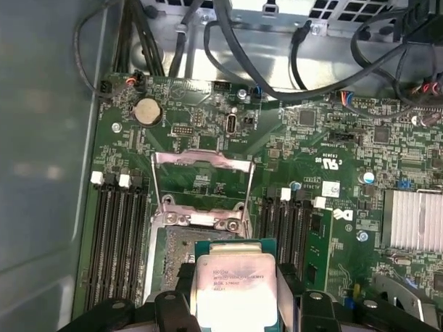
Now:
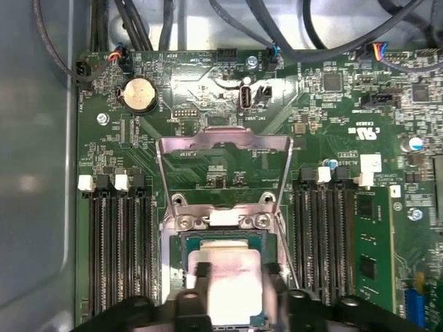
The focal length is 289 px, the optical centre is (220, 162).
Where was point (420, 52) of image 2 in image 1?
[385, 100]
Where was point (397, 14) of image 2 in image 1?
[366, 68]
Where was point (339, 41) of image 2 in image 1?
[319, 83]
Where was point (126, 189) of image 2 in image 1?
[127, 186]
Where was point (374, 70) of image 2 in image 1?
[344, 111]
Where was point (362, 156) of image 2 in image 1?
[324, 182]
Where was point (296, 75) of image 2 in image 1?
[277, 109]
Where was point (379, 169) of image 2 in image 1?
[337, 195]
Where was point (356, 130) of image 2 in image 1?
[322, 160]
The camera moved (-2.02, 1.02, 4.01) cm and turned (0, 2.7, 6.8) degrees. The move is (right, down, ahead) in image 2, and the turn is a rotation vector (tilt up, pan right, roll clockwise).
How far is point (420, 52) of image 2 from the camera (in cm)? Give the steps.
Same point in image 1: (385, 100)
Lens distortion: small
Without the rotation = (385, 100) rotated by (0, -2.7, -6.8) degrees = (359, 84)
Shift in x = 359 - 420 = -61 px
Pixels from centre = 359 - 220 = 139 px
Depth = (focal length * move right - pixels from centre * move ahead) / shift = (289 * (-2.02) - 139 * 4.01) / (-61) = (-583.78 - 557.39) / (-61) = -1141.17 / (-61) = 18.7 cm
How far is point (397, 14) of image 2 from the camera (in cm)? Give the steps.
Same point in image 1: (366, 68)
Lens distortion: small
Without the rotation = (366, 68) rotated by (0, -2.7, -6.8) degrees = (338, 55)
Shift in x = 338 - 397 = -59 px
Pixels from centre = 338 - 220 = 118 px
Depth = (focal length * move right - pixels from centre * move ahead) / shift = (289 * (-2.02) - 118 * 4.01) / (-59) = (-583.78 - 473.18) / (-59) = -1056.96 / (-59) = 17.9 cm
